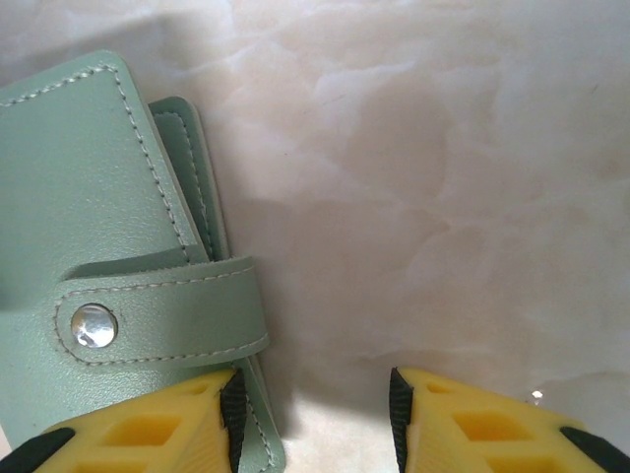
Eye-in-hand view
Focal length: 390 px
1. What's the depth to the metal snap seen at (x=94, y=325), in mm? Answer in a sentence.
In this image, the depth of the metal snap seen at (x=94, y=325) is roughly 83 millimeters.
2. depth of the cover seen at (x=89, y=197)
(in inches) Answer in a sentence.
The camera is separated from the cover seen at (x=89, y=197) by 3 inches.
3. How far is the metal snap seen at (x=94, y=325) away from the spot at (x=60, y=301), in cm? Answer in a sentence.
The actual distance between the metal snap seen at (x=94, y=325) and the spot at (x=60, y=301) is close to 1 centimeter.
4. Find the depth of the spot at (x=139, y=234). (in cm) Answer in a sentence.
The camera is separated from the spot at (x=139, y=234) by 8 centimeters.
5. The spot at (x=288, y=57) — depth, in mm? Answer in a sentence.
The z-distance from the camera to the spot at (x=288, y=57) is 86 millimeters.
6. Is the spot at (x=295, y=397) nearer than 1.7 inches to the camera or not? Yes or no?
no
